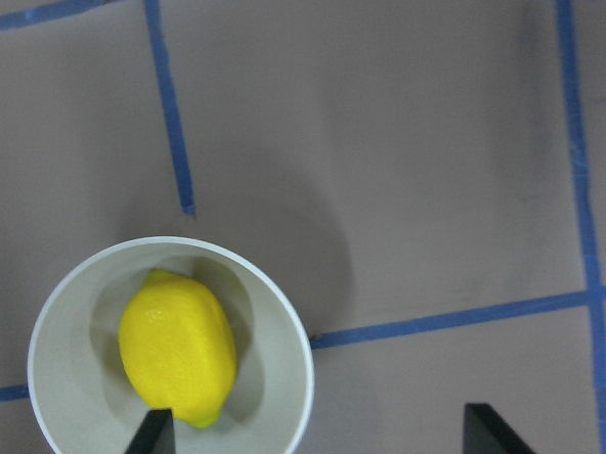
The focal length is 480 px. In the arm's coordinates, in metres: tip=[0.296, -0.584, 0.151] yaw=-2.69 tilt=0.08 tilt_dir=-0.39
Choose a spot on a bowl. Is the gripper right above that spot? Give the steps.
Bowl: at (88, 408)
Going straight down, the gripper lands at: (313, 351)
Error right in the picture ≈ -0.134 m
Error up in the picture ≈ -0.042 m
Picture right, in the arm's axes = (cos(yaw), sin(yaw)) = (cos(-2.69), sin(-2.69)) = (-0.900, -0.436)
Picture up, in the arm's axes = (-sin(yaw), cos(yaw)) = (0.436, -0.900)
Move = error right * picture right + error up * picture up = -0.134 * (-0.900, -0.436) + (-0.042) * (0.436, -0.900) = (0.102, 0.096) m
Goal = tip + move = (0.296, -0.584) + (0.102, 0.096) = (0.398, -0.488) m
Length of the move = sqrt(0.102^2 + 0.096^2) = 0.140 m
Lined up (within 0.02 m)? 0.140 >= 0.02, so no
